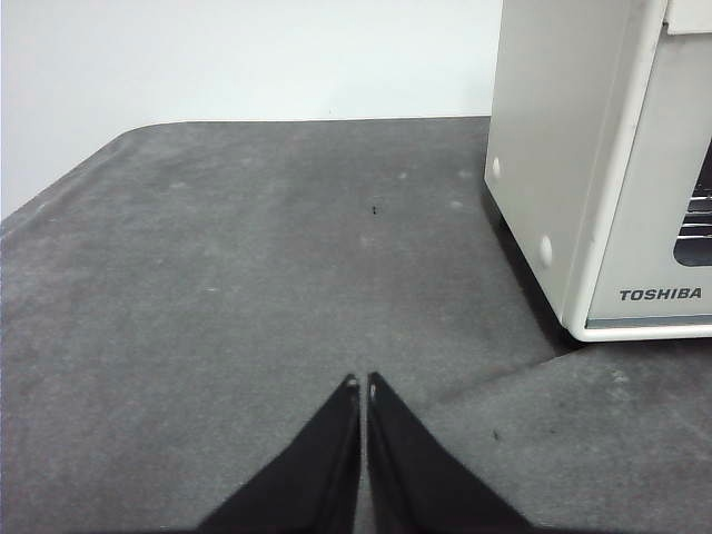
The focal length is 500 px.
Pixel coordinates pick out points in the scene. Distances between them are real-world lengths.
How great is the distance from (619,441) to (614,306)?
2.57 inches

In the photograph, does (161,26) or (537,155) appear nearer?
(537,155)

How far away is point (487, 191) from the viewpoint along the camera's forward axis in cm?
48.7

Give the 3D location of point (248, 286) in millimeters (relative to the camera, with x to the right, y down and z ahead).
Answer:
(-84, 14, 365)

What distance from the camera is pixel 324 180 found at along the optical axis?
1.723ft

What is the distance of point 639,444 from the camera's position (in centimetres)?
24.3

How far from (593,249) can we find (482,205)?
23.2 cm

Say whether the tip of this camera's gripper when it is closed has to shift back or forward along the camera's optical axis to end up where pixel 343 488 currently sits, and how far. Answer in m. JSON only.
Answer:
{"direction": "back", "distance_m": 0.049}

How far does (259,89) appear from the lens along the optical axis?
2.196 feet

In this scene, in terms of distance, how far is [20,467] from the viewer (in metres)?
0.242

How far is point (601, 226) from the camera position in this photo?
0.756ft

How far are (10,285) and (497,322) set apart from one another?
352mm

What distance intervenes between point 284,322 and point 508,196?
18.1 centimetres

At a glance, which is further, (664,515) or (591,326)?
(591,326)

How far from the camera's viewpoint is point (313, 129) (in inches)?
26.31

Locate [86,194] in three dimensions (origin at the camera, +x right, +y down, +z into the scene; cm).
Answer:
(-28.0, -7.4, 51.2)

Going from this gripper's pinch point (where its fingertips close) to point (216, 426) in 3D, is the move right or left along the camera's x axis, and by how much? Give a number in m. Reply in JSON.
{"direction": "left", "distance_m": 0.076}

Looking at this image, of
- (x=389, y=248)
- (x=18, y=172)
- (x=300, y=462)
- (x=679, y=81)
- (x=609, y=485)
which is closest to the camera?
(x=300, y=462)

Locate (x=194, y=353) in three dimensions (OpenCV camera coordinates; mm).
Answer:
(-103, 52, 307)

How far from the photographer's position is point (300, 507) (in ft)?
0.227

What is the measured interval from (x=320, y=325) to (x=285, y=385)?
0.055 m

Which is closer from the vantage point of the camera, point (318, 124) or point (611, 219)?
point (611, 219)

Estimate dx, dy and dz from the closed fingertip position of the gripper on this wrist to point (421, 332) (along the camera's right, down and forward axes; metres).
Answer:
(0.036, 0.014, 0.185)

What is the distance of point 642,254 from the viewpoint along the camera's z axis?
0.786 feet

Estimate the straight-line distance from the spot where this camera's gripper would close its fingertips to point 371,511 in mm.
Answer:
113

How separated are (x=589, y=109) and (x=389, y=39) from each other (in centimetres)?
46.9

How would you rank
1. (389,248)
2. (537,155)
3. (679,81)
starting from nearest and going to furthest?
1. (679,81)
2. (537,155)
3. (389,248)
